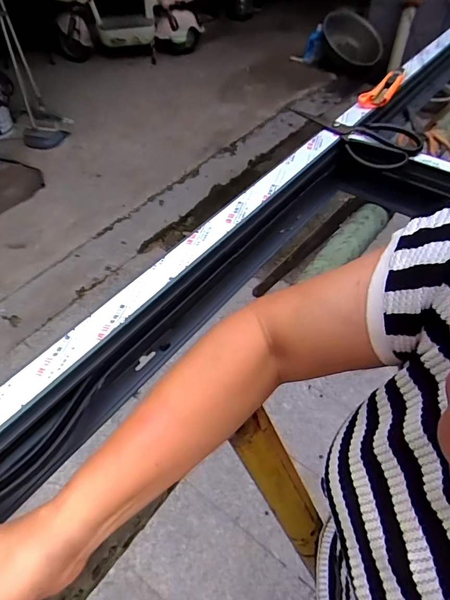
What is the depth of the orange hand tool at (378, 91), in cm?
75.2
